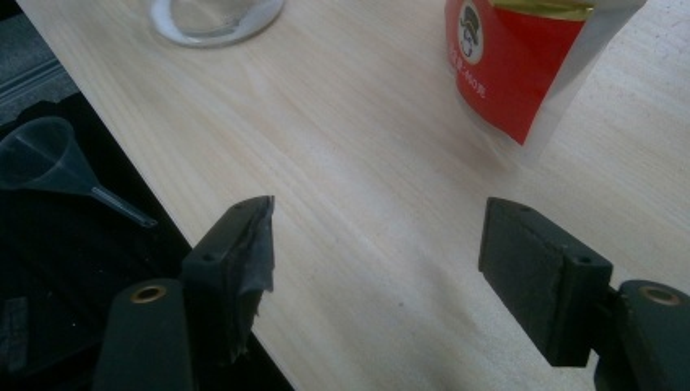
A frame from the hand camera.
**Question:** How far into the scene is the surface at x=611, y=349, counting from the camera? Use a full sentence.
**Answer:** Seen from the camera, the surface at x=611, y=349 lies at a depth of 62 millimeters.

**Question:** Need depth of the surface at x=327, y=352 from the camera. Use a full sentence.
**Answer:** The photo places the surface at x=327, y=352 at a depth of 119 millimeters.

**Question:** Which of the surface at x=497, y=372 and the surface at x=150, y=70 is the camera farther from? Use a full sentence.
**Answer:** Of the pair the surface at x=497, y=372 and the surface at x=150, y=70, the one farther out is the surface at x=150, y=70.

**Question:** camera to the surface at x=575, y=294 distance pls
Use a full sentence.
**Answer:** The surface at x=575, y=294 lies at roughly 65 millimeters from the camera.

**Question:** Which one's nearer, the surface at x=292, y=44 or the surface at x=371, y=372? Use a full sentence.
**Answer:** Comparing the surface at x=292, y=44 with the surface at x=371, y=372, the nearer to the camera is the surface at x=371, y=372.

